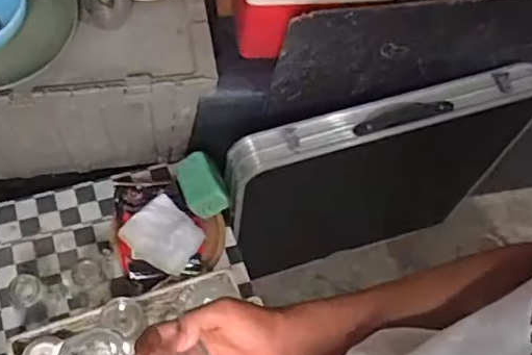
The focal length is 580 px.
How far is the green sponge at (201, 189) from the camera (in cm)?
105.2
